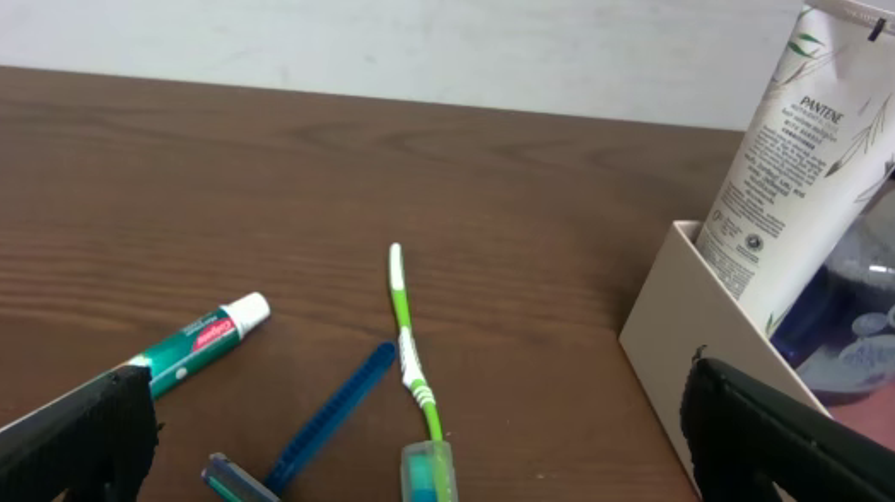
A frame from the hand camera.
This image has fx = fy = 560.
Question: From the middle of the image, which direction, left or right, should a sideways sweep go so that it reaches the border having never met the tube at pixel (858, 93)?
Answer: left

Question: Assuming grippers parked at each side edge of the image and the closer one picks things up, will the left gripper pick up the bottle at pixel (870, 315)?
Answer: no

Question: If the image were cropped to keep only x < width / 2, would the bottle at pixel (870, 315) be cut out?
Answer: yes

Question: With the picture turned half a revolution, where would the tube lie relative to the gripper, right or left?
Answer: left

